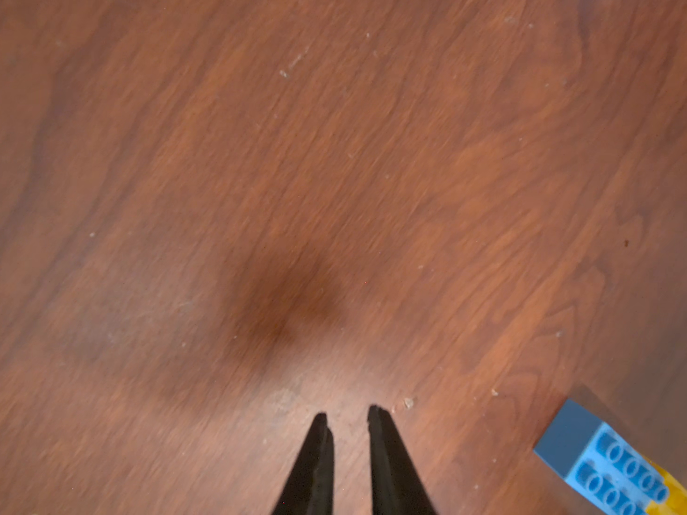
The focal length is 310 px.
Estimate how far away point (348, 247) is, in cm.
11.6
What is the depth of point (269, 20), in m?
0.099
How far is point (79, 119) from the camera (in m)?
0.089
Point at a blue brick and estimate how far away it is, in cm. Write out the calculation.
Pixel: (581, 447)
Endpoints: (577, 491), (625, 441)
Apparent size = √((625 − 577)² + (491 − 441)²) = 69 px
Actual size ≈ 3.1 cm
Distance = focal length × actual size / apparent size = 310 × 3.1 / 69 = 13.9 cm
